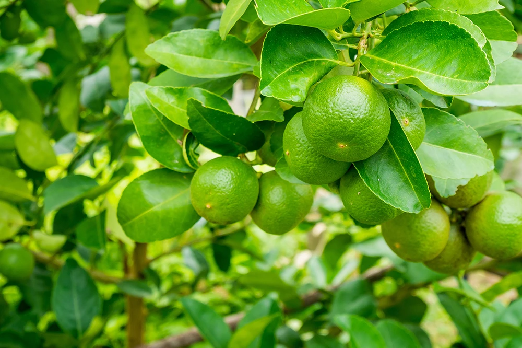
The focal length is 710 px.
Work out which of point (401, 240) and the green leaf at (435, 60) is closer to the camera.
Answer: green leaf at (435, 60)
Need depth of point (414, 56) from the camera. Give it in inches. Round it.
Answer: 15
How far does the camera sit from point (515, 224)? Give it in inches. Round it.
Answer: 20
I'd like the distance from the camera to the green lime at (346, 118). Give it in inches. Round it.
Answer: 15
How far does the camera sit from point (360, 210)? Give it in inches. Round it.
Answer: 16
